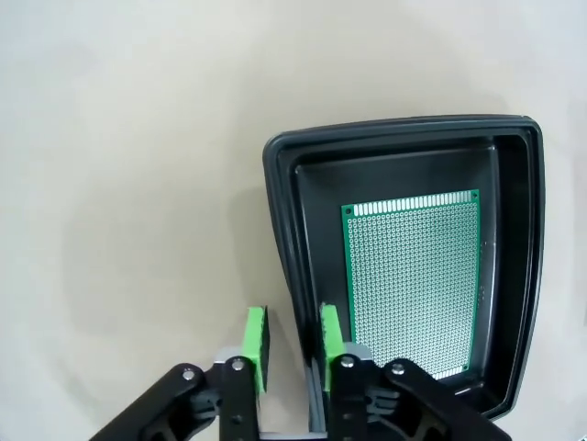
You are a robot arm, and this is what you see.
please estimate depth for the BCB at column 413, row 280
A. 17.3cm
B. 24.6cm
A. 17.3cm
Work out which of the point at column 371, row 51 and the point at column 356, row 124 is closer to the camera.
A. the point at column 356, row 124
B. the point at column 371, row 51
A. the point at column 356, row 124
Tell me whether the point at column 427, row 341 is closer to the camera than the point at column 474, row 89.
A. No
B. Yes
A. No
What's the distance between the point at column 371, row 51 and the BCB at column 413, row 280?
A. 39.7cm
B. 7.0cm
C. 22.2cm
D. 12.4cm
D. 12.4cm
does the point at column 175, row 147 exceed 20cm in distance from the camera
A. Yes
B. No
B. No
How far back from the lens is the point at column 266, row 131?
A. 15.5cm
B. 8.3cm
A. 15.5cm
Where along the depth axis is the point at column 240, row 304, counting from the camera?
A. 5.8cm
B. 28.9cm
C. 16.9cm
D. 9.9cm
C. 16.9cm
